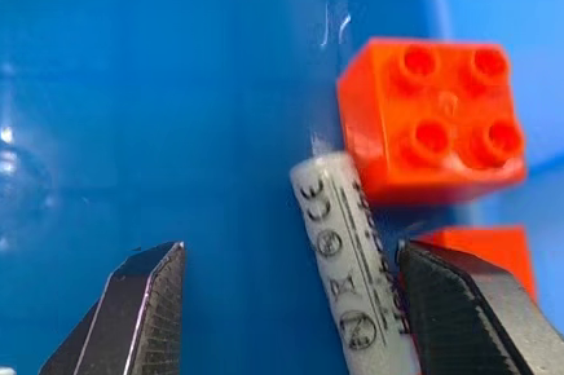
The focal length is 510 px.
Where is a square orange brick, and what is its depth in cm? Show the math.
Position in the image: (430, 118)
Edges: (342, 122), (515, 116)
Span in the image = √((515 − 342)² + (122 − 116)²) = 173 px
True span ≈ 3.5 cm
Distance = focal length × true span ÷ span in the image = 510 × 3.5 ÷ 173 = 10.3 cm
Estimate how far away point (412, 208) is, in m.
0.117
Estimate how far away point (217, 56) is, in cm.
12.2
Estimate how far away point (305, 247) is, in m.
0.115
